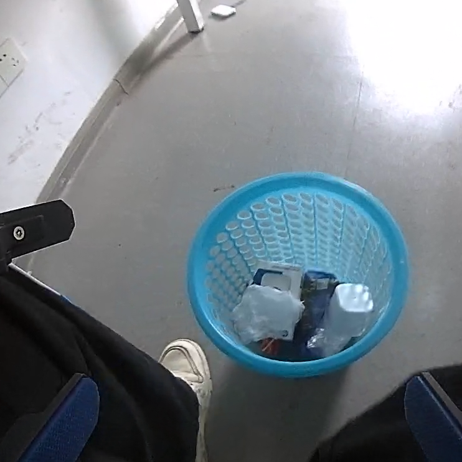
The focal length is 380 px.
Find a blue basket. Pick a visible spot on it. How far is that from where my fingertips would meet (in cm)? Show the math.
Where the fingertips would meet: at (254, 377), depth ≈ 12.9 cm
Blue basket: at (317, 221), depth ≈ 58.5 cm
Ahead = object depth - fingertip depth = 58.5 - 12.9 = 45.6 cm
Right of the fingertips ≈ 10.3 cm
Down from the fingertips ≈ -11.4 cm
Distance = √(ahead² + right² + down²) = √(45.6² + 10.3² + (-11.4)²) = 48.1 cm
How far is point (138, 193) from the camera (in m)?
0.913
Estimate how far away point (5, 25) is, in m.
0.620
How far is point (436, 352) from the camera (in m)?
0.621
